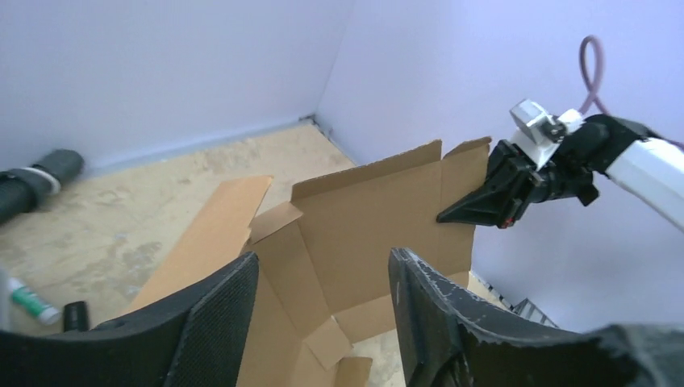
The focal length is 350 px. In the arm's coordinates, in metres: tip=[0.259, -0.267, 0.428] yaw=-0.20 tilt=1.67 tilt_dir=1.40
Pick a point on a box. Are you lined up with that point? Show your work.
Box: pixel (360, 211)
Going straight down, the gripper lands: below the image
Gap right in the image ≈ 0.082 m
Gap up in the image ≈ 0.203 m
Image right, in the arm's axes = (cos(yaw), sin(yaw)) = (cos(-0.20), sin(-0.20)) = (0.980, -0.199)
Image up, in the arm's axes = (-sin(yaw), cos(yaw)) = (0.199, 0.980)
Move = gap right · image right + gap up · image up = 0.082 · (0.980, -0.199) + 0.203 · (0.199, 0.980) = (0.121, 0.183) m
Target = tip + move = (0.259, -0.267) + (0.121, 0.183) = (0.380, -0.084) m
Distance to move = √(0.121² + 0.183²) = 0.219 m
Lined up (within 0.02 m)? 0.219 ≥ 0.02, so no
